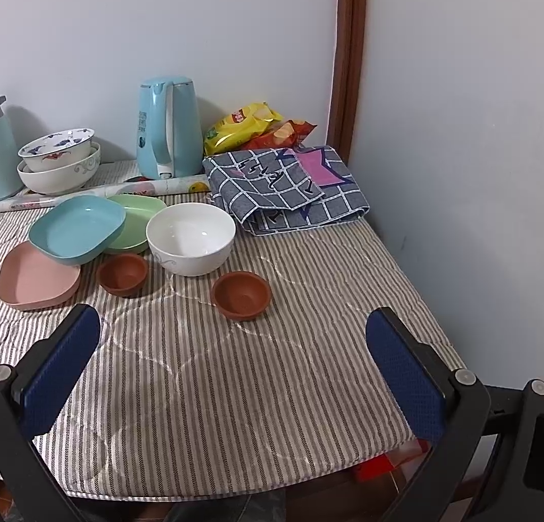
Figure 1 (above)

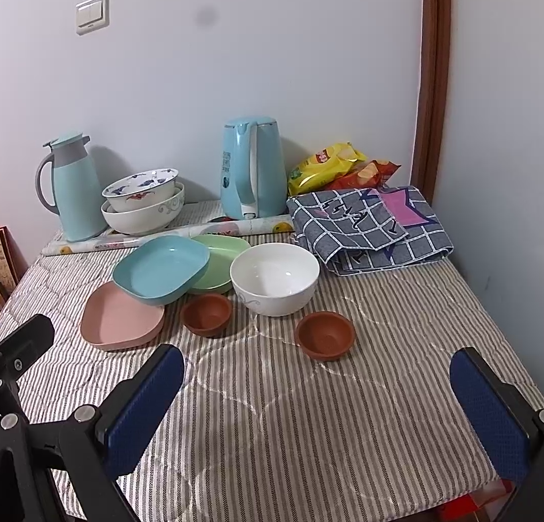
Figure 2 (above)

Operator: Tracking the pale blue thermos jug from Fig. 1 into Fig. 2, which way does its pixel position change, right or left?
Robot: right
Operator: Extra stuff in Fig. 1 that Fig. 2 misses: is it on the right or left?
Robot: right
